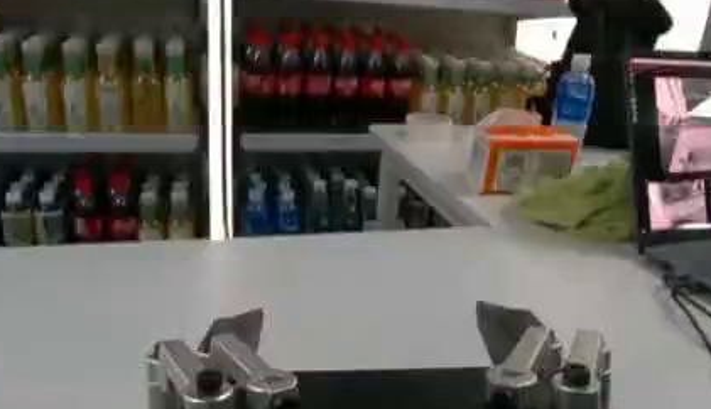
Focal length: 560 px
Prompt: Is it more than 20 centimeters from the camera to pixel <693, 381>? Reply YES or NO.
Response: YES

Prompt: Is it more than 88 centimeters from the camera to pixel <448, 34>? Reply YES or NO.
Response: YES

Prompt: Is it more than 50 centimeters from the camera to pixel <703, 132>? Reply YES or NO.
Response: YES

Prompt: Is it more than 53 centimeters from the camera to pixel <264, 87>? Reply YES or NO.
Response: YES

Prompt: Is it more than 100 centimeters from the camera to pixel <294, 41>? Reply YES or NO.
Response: YES

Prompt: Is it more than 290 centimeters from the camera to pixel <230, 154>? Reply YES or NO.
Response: NO

